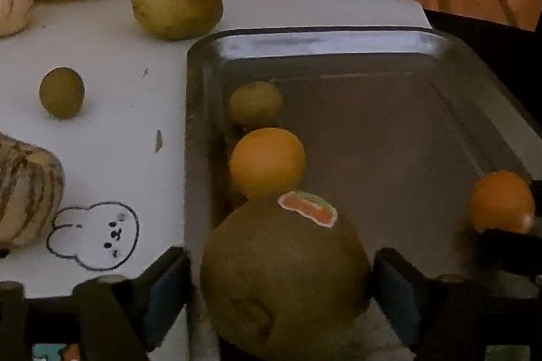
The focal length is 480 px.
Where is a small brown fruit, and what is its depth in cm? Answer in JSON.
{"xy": [255, 103], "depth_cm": 26.0}
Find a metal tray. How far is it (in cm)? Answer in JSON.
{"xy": [408, 45], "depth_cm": 36.1}
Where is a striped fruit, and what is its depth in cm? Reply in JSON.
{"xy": [1, 198], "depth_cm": 15.1}
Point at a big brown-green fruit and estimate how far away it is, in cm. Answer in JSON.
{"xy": [284, 282], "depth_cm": 12.3}
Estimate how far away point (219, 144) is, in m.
0.25
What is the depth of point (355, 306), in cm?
13.1
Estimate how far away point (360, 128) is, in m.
0.28
